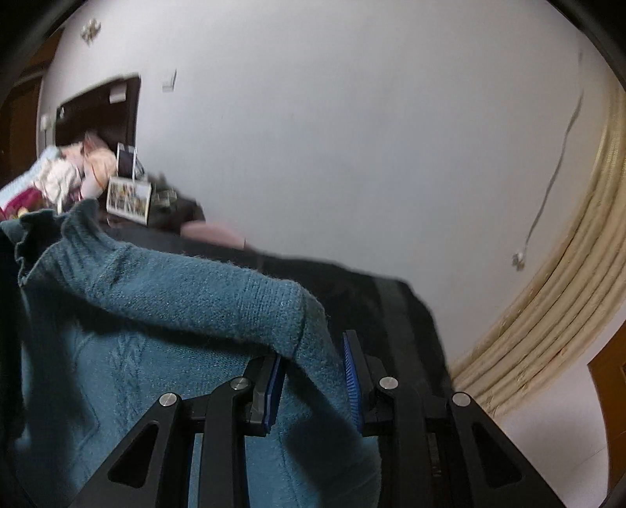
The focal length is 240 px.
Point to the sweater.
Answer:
[157,313]

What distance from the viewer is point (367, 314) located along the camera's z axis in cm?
37.8

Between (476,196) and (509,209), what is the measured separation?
0.506 ft

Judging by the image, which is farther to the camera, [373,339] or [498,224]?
[498,224]

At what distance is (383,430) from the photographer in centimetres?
6.1

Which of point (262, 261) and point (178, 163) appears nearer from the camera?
point (262, 261)

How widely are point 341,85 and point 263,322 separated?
0.779 m

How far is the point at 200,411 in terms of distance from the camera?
0.204 ft

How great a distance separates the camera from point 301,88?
604 millimetres

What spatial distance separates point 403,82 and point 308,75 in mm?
295

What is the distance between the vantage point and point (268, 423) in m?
0.064

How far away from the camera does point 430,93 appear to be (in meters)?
0.527

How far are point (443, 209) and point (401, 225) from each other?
0.536ft

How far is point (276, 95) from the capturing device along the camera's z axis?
2.055ft

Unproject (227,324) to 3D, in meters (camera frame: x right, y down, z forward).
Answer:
(-0.035, 0.020, 0.089)

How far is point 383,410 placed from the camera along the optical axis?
65 millimetres

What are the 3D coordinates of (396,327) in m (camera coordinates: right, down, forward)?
(0.130, 0.088, 0.372)

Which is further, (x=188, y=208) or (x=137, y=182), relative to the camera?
(x=188, y=208)
